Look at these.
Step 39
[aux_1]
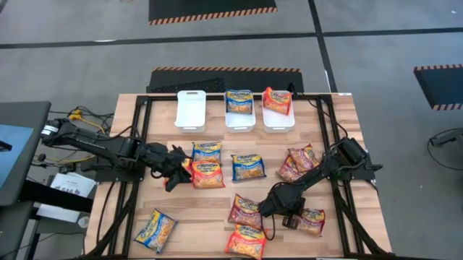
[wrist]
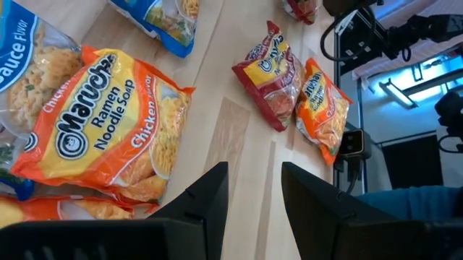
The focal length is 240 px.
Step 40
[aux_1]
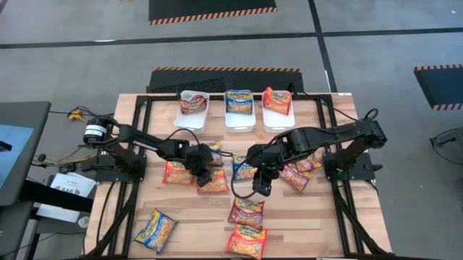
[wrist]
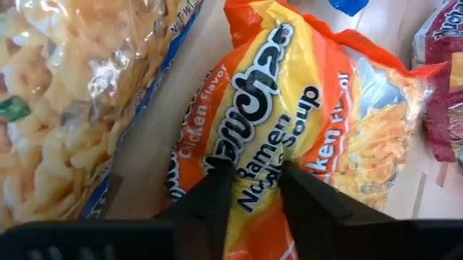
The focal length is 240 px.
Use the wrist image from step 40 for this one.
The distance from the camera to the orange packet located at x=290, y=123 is 86 millimetres.
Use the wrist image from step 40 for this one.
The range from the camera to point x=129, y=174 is 118 millimetres.
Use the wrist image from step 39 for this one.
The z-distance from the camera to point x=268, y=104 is 323 millimetres.
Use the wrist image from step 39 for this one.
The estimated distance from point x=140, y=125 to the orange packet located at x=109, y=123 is 25 millimetres.
